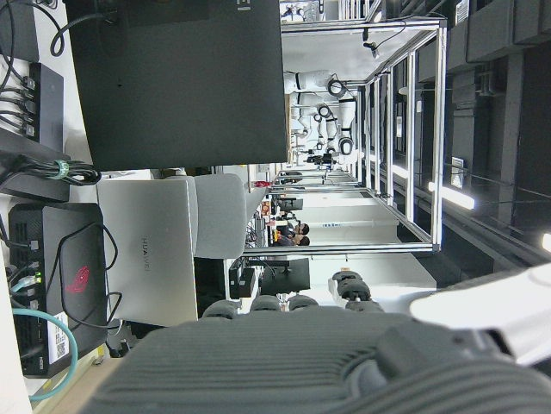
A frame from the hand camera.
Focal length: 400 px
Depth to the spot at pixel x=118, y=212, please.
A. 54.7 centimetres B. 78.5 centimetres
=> B
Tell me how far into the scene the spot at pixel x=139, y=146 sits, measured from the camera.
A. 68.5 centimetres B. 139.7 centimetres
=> A
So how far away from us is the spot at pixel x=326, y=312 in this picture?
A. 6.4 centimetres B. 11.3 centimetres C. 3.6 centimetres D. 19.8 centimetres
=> B
